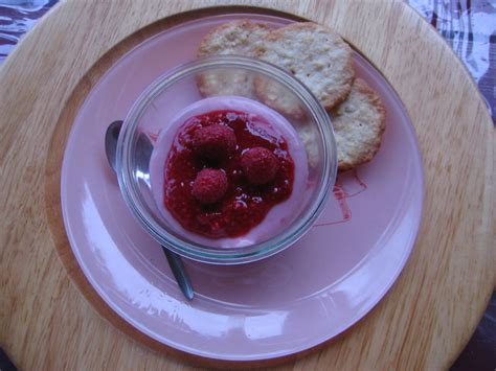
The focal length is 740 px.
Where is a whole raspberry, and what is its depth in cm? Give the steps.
Pixel: (213, 141)
Opposite edges: (193, 143), (234, 140)
Size in pixels = √((234 - 193)² + (143 - 140)²) = 41 px
Actual size ≈ 2.2 cm
Distance from the camera = focal length · actual size / size in pixels = 740 · 2.2 / 41 = 39.7 cm
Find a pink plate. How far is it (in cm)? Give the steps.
Pixel: (258, 287)
Opposite edges: (64, 190), (403, 265)
Size in pixels = √((403 - 64)² + (265 - 190)²) = 347 px
Actual size ≈ 20.3 cm
Distance from the camera = focal length · actual size / size in pixels = 740 · 20.3 / 347 = 43.3 cm
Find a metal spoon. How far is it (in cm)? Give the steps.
Pixel: (144, 168)
Opposite edges: (115, 122), (190, 298)
Size in pixels = √((190 - 115)² + (298 - 122)²) = 191 px
Actual size ≈ 11.2 cm
Distance from the camera = focal length · actual size / size in pixels = 740 · 11.2 / 191 = 43.4 cm
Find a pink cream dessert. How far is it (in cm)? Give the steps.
Pixel: (229, 171)
Opposite edges: (150, 169), (307, 176)
Size in pixels = √((307 - 150)² + (176 - 169)²) = 157 px
Actual size ≈ 8.5 cm
Distance from the camera = focal length · actual size / size in pixels = 740 · 8.5 / 157 = 40.1 cm
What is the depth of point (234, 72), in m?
0.444
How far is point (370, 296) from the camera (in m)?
0.422
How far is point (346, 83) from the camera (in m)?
0.442
